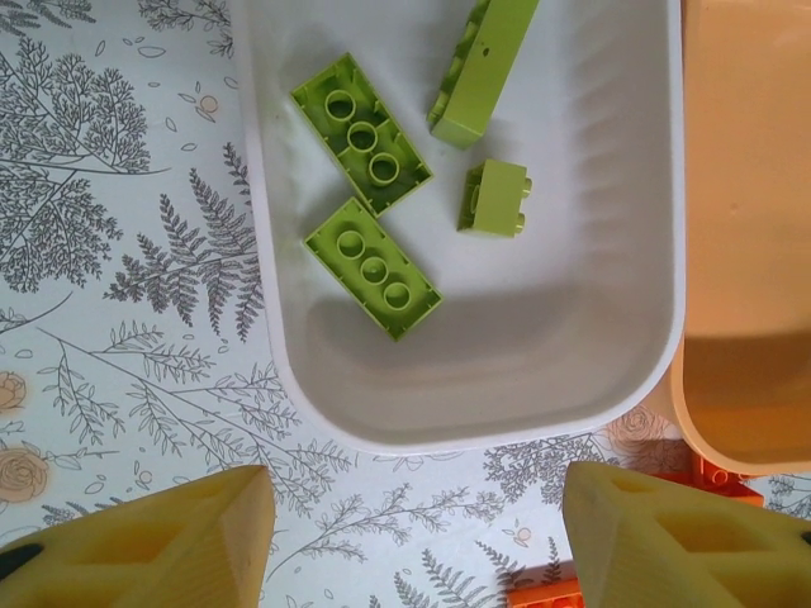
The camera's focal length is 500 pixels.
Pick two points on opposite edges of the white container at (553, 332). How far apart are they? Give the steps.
Physical size ≈ 16.3 cm
Opposite edges: (256, 228), (683, 220)
Apparent size = √((683 − 256)² + (228 − 220)²) = 427 px
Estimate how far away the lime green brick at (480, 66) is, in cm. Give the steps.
Physical size ≈ 2.5 cm
Opposite edges: (454, 55), (507, 77)
Apparent size = √((507 − 454)² + (77 − 55)²) = 57 px
Depth = focal length × physical size ÷ apparent size = 500 × 2.5 ÷ 57 = 21.9 cm
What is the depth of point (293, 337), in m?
0.200
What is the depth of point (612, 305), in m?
0.227
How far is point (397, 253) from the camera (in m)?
0.233
